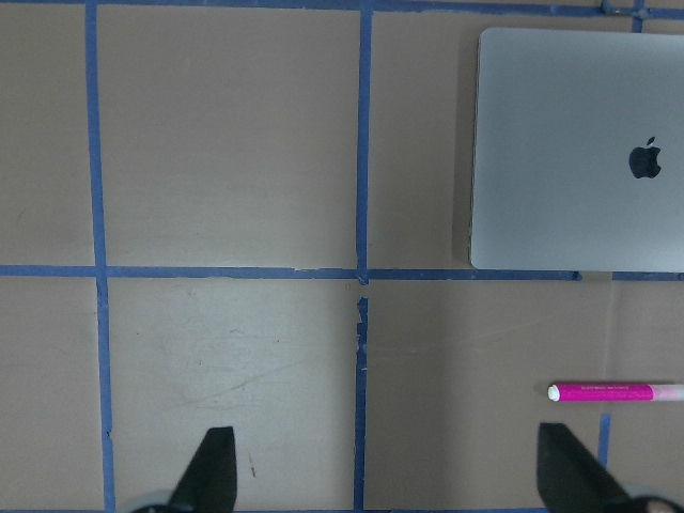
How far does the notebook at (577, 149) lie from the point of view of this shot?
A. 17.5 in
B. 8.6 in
A
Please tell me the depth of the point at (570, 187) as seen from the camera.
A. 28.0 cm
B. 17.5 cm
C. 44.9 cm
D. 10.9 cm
C
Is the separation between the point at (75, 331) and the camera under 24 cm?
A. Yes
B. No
B
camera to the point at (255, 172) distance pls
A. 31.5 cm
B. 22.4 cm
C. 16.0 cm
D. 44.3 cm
D
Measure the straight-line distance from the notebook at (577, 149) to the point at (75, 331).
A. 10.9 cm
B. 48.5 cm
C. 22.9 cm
B
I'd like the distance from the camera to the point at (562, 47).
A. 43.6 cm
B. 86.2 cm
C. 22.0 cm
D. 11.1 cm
A
